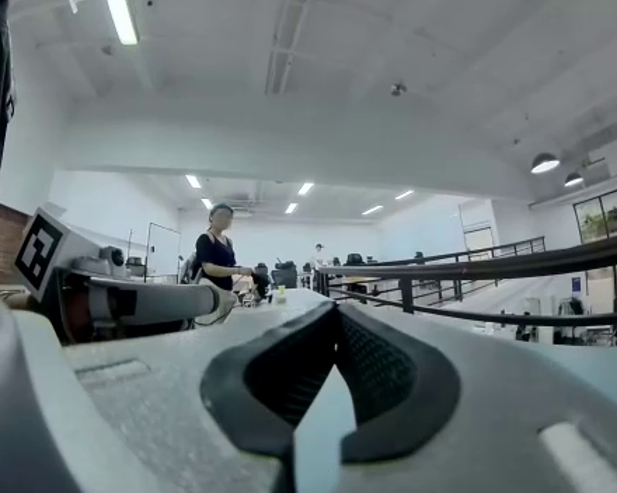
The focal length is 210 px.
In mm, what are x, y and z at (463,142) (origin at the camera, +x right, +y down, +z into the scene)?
(3521, -2244, 3665)

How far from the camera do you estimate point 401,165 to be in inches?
127.32

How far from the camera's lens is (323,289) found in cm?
268.3

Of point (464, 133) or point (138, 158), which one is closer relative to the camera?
point (138, 158)

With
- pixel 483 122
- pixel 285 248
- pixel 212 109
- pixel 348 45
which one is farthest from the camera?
pixel 285 248

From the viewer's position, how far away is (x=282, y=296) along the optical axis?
223.9 centimetres

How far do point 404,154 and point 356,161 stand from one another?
39.89 inches

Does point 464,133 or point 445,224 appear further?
point 445,224

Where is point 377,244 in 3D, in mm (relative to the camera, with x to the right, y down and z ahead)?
(2200, -25, 6585)

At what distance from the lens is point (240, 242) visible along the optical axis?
688.6 centimetres

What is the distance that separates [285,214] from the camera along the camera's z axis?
264.06 inches

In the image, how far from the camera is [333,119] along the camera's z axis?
9.498ft

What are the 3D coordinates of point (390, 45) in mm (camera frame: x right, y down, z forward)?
(1042, -2600, 1864)

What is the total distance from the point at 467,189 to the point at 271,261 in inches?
232.14

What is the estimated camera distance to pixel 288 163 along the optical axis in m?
2.771

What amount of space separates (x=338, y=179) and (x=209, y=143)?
1883mm

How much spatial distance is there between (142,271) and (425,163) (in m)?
6.336

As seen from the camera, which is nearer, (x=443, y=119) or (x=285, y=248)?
(x=443, y=119)

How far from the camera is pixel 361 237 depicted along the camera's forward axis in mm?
6554

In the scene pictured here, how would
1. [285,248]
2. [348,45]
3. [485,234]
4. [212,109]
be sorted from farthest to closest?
[285,248]
[485,234]
[212,109]
[348,45]

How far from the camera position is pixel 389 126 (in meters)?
3.145

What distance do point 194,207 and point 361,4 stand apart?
7.027m

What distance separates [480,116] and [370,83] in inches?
111.21
